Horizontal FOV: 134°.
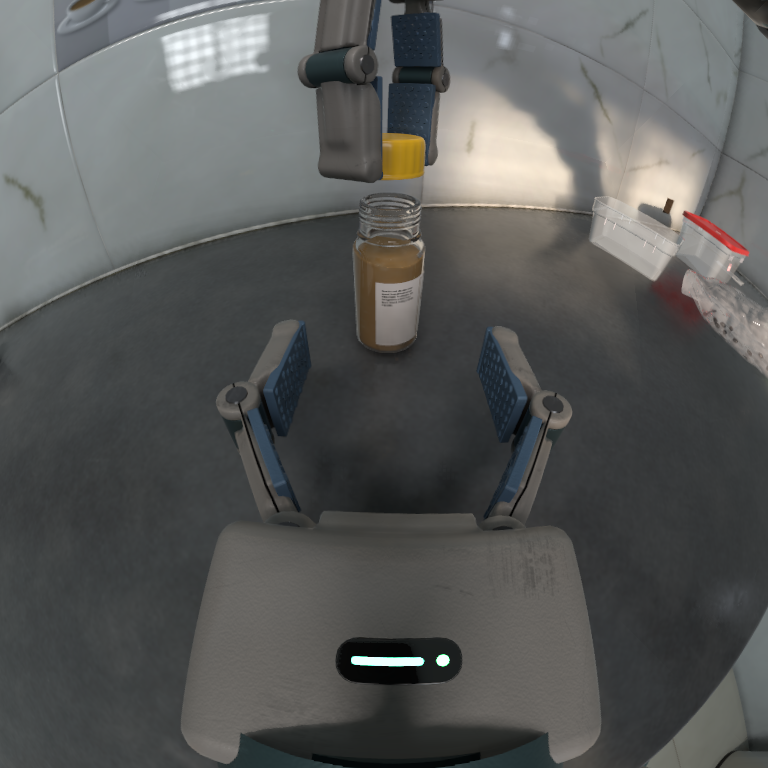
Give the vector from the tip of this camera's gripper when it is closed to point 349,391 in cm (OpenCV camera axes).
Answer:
(-2.6, 1.7, 6.5)

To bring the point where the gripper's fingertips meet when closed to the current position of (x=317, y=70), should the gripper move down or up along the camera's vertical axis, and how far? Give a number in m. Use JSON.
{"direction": "up", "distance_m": 0.095}

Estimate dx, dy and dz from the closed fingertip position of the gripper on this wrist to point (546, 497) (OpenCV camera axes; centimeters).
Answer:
(8.3, 7.3, 1.9)

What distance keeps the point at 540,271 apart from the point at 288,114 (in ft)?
1.11

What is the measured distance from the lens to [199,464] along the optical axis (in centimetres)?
16.4

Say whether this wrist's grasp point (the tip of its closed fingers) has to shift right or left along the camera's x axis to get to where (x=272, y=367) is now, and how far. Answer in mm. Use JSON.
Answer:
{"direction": "left", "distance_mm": 43}

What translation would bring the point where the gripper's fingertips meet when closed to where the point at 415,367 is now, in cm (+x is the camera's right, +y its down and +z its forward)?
(1.6, 0.1, 7.9)

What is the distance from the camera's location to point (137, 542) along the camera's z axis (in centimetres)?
12.9

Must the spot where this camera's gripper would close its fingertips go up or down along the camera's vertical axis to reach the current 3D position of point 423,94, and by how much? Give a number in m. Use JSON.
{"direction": "up", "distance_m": 0.123}

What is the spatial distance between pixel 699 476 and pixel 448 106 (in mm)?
480

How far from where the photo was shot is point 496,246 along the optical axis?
13.61 inches

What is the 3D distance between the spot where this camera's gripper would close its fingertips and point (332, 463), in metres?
0.07

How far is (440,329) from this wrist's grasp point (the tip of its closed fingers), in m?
0.12

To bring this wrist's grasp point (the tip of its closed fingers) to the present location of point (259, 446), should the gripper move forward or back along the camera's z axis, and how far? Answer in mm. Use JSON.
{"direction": "back", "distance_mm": 51}

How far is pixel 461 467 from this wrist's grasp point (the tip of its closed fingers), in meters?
0.07

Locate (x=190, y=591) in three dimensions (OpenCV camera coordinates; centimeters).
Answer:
(-9.4, 10.1, 11.7)

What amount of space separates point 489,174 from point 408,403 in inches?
16.26

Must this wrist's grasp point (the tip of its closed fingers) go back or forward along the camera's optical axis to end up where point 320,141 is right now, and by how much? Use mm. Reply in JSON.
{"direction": "back", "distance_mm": 33}

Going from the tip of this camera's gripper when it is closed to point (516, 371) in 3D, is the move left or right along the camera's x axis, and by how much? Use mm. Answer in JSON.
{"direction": "right", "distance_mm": 42}

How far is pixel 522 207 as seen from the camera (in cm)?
45.9
